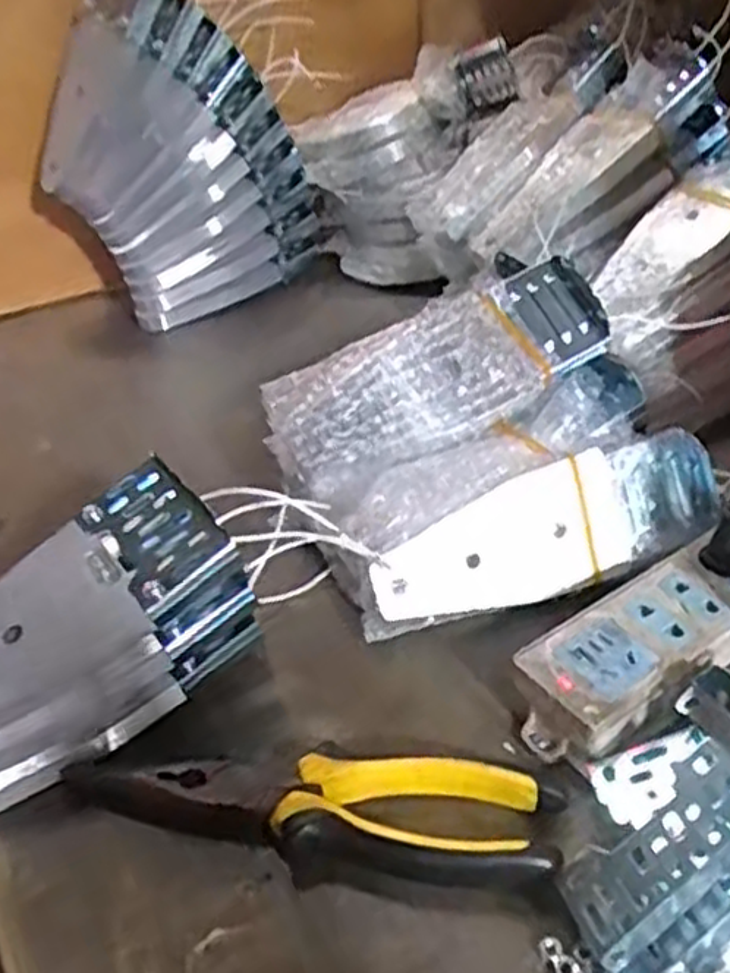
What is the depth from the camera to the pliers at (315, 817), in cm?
35.8
